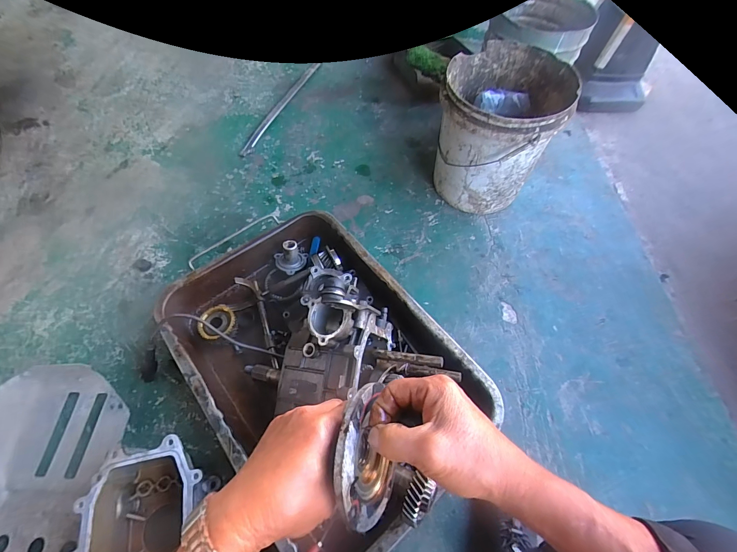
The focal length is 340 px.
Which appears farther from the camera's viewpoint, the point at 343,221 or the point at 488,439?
the point at 343,221

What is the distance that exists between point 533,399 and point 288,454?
24.92 inches

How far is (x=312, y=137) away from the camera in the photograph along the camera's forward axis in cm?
108.2

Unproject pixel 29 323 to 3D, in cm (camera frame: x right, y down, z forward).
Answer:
(-78.3, 11.1, 78.0)

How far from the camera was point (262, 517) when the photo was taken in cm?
23.0

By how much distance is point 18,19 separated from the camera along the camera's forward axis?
138.6 cm

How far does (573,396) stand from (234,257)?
79.7 centimetres

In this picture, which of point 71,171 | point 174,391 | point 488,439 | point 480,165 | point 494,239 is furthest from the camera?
point 71,171

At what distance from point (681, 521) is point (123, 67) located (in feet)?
6.71

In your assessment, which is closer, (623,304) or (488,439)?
(488,439)

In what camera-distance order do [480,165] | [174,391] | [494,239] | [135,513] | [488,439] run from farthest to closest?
1. [494,239]
2. [480,165]
3. [174,391]
4. [135,513]
5. [488,439]

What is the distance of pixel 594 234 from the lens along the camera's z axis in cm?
89.8

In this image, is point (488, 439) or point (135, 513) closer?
point (488, 439)

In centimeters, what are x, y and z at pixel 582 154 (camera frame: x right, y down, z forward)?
(66.9, -38.1, 105.6)

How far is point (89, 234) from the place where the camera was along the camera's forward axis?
89.8 cm

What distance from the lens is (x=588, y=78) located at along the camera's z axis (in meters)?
1.21

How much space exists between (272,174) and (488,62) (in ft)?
2.13

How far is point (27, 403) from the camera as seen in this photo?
2.167 ft

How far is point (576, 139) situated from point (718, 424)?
0.85 metres

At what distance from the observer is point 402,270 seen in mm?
863

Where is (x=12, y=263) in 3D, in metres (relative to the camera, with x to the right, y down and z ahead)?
(-0.893, -0.031, 0.848)

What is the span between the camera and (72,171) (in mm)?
1004

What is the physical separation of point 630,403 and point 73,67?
2011 mm
